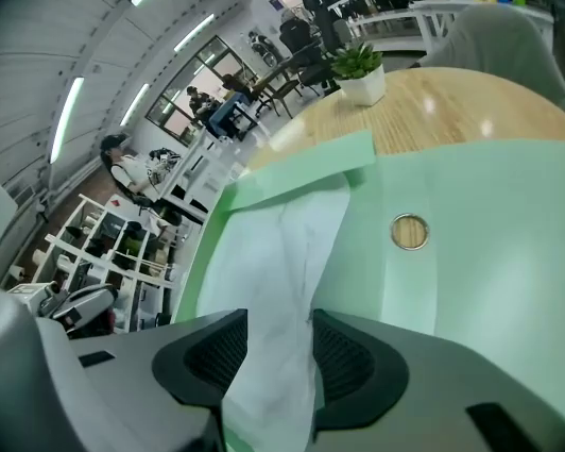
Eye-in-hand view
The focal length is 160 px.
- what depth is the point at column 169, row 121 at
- About 412.1 cm.
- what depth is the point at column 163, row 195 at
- About 116.2 cm.
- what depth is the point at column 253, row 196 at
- About 19.6 cm.
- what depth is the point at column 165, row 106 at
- About 377.6 cm.
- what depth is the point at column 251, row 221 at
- About 20.8 cm.
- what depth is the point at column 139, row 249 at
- About 210.8 cm.
